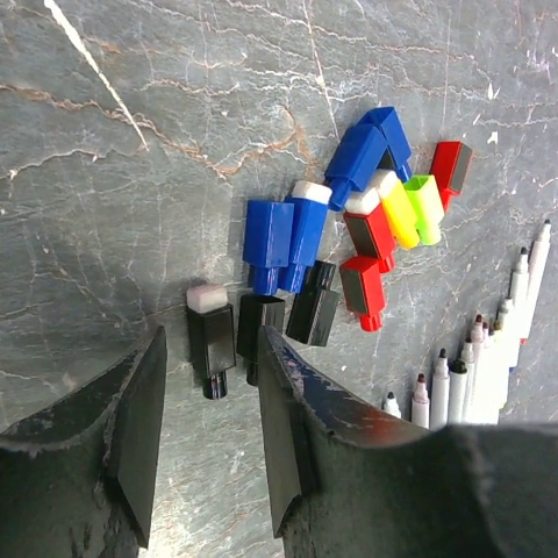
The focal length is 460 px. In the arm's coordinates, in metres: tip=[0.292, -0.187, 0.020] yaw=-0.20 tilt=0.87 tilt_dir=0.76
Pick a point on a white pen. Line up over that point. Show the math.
White pen: pixel (537, 264)
Spot straight below the gripper: (208, 336)
Error right in the image ≈ 0.264 m
Error up in the image ≈ -0.004 m
Image right, in the arm's axes = (cos(yaw), sin(yaw)) = (cos(-0.20), sin(-0.20)) = (0.980, -0.199)
Image up, in the arm's axes = (-sin(yaw), cos(yaw)) = (0.199, 0.980)
Move = error right · image right + error up · image up = 0.264 · (0.980, -0.199) + (-0.004) · (0.199, 0.980) = (0.258, -0.056) m
Target = tip + move = (0.292, -0.187) + (0.258, -0.056) = (0.550, -0.243) m
Length of the move = √(0.258² + (-0.056)²) = 0.264 m
Lined up before moving (within 0.02 m)? 0.264 ≥ 0.02, so no
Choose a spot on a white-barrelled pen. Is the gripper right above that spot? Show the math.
White-barrelled pen: pixel (441, 383)
Spot straight below the gripper: (208, 336)
Error right in the image ≈ 0.163 m
Error up in the image ≈ -0.063 m
Image right, in the arm's axes = (cos(yaw), sin(yaw)) = (cos(-0.20), sin(-0.20)) = (0.980, -0.199)
Image up, in the arm's axes = (-sin(yaw), cos(yaw)) = (0.199, 0.980)
Move = error right · image right + error up · image up = 0.163 · (0.980, -0.199) + (-0.063) · (0.199, 0.980) = (0.147, -0.094) m
Target = tip + move = (0.292, -0.187) + (0.147, -0.094) = (0.439, -0.281) m
Length of the move = √(0.147² + (-0.094)²) = 0.174 m
Lined up (within 0.02 m)? 0.174 ≥ 0.02, so no
